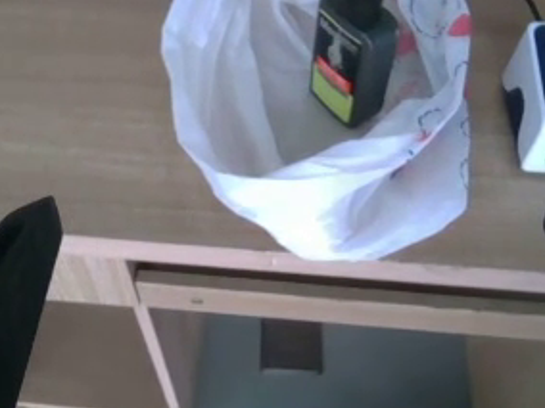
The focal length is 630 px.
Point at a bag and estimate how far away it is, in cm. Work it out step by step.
Position in the image: (350, 192)
Edges: (169, 72), (465, 72)
Apparent span = 465 - 169 = 296 px
Actual span ≈ 21.0 cm
Distance from the camera = focal length × actual span / apparent span = 630 × 21.0 / 296 = 44.7 cm
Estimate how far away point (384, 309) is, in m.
0.544
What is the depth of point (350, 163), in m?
0.392
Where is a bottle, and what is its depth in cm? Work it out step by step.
Position in the image: (359, 27)
Edges: (314, 37), (396, 47)
Apparent span = √((396 - 314)² + (47 - 37)²) = 83 px
Actual span ≈ 6.3 cm
Distance from the camera = focal length × actual span / apparent span = 630 × 6.3 / 83 = 47.8 cm
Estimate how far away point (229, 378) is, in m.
1.107
